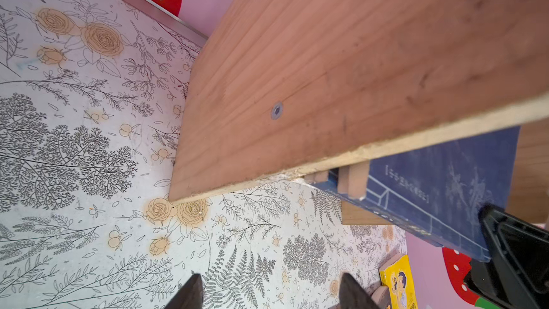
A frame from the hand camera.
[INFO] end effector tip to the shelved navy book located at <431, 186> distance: 0.104 m
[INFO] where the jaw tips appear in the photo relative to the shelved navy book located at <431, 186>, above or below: below
